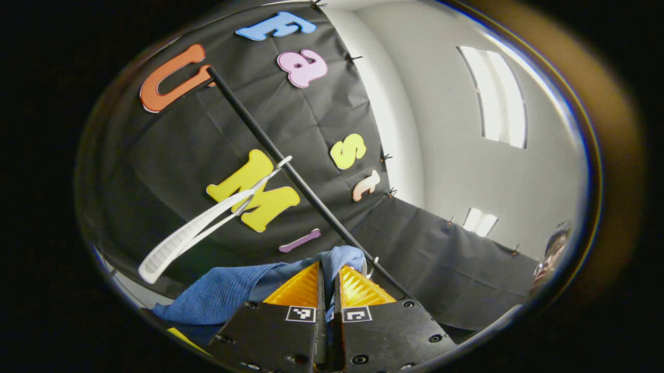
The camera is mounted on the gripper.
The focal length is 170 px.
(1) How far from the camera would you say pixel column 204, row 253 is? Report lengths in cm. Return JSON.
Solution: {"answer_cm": 51.1}
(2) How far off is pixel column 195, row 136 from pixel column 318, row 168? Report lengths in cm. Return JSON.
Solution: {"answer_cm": 56.2}
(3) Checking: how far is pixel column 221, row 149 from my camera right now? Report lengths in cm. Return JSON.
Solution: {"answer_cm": 47.9}
